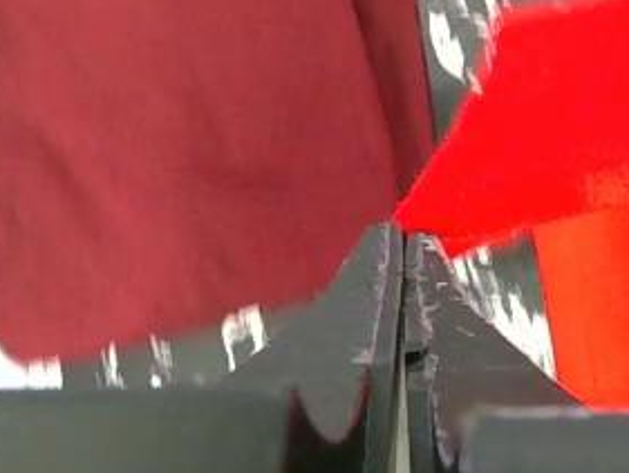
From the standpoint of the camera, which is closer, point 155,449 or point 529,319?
point 155,449

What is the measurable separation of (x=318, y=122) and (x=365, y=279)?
0.268 metres

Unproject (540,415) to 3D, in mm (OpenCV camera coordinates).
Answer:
(9, 7, 34)

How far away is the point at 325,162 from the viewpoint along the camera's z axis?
1.248ft

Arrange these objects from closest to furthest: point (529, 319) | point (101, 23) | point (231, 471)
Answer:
point (231, 471) < point (529, 319) < point (101, 23)

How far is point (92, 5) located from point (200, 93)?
2.89 inches

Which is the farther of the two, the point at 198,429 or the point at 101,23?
the point at 101,23

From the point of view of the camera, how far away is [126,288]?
42.3cm

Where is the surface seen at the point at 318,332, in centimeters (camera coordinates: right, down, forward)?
(0.1, 1.1, 10.2)

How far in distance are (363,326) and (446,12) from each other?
0.326 meters

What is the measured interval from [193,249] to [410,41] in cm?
13.8

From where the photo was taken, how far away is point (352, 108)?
0.377 metres

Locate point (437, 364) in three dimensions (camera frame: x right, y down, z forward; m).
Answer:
(0.013, 0.013, 0.091)

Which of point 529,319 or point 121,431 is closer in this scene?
point 121,431

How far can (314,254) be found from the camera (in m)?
0.379

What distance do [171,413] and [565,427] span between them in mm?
15

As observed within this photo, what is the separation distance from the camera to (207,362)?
438 millimetres

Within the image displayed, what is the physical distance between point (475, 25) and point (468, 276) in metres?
0.117

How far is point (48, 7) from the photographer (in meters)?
0.441

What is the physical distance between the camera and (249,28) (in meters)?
0.400

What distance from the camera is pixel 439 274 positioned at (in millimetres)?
124

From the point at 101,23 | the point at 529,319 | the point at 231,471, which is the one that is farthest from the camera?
the point at 101,23

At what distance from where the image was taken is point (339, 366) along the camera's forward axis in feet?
0.299
